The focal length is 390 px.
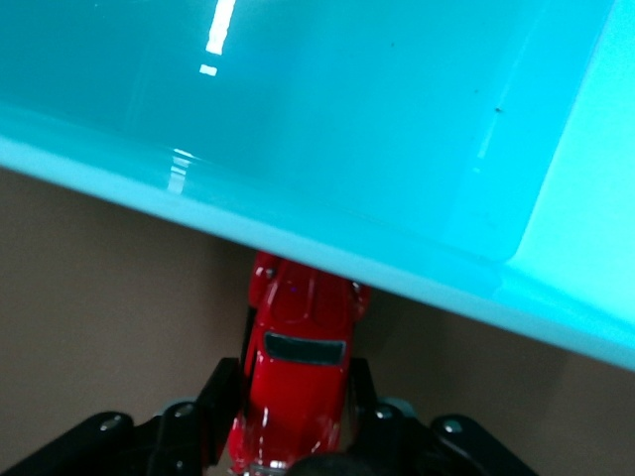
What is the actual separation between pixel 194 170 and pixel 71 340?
0.092 m

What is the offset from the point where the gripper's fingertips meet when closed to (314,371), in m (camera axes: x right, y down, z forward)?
(0.009, -0.014, -0.031)

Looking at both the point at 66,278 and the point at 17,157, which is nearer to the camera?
the point at 17,157

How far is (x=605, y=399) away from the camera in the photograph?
181mm

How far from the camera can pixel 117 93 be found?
5.78 inches

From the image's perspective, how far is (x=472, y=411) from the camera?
6.93 inches

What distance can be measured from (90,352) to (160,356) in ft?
0.095

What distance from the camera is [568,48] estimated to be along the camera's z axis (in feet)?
0.512

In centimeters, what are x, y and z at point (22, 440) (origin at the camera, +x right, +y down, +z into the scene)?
(-12.8, 8.7, 16.4)

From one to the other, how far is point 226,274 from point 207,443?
67mm

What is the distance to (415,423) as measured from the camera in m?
0.115

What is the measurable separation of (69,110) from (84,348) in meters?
0.098

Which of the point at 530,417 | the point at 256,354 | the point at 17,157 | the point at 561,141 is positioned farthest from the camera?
the point at 530,417

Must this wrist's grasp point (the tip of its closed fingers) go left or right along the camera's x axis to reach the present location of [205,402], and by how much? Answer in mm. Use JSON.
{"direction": "left", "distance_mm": 26}

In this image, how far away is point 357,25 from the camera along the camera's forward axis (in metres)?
0.151

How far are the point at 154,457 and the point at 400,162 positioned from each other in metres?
0.129

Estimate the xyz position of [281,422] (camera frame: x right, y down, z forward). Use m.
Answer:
(-0.013, 0.063, 0.132)

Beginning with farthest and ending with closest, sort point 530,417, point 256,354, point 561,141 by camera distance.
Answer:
point 530,417 > point 561,141 > point 256,354

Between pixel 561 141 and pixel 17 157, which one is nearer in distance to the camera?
pixel 17 157

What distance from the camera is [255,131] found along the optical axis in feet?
0.501

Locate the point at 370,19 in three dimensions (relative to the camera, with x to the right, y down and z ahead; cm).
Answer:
(2.0, -8.8, 15.1)

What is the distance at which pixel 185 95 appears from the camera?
0.149 metres

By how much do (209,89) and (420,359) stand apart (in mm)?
145

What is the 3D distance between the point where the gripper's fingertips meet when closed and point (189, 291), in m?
0.059

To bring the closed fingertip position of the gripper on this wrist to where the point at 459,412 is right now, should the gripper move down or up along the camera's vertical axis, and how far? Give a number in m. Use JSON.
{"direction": "down", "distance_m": 0.020}

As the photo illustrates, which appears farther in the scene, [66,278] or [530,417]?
[530,417]

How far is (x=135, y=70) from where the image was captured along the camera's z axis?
0.481 ft
